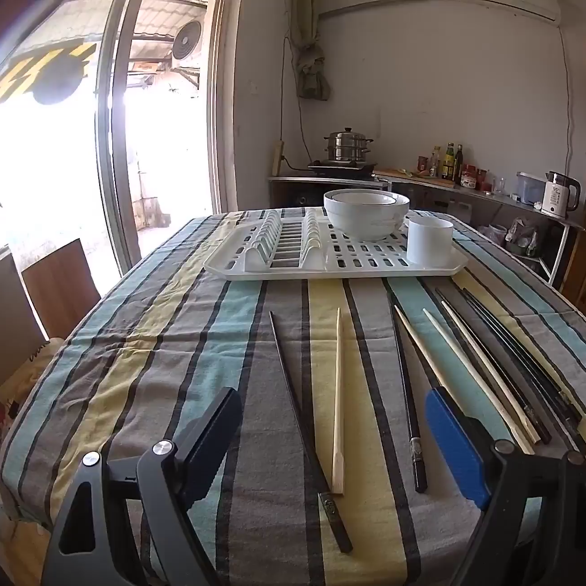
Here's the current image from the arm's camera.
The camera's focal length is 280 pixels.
<question>I'm about to grab the white bowl near <368, 214>. How wide is it?</question>
<answer>5.2 in.</answer>
<question>So how far is the dark chopstick near <343, 542> from the kettle near <556, 194>?</question>
<answer>62.0 in.</answer>
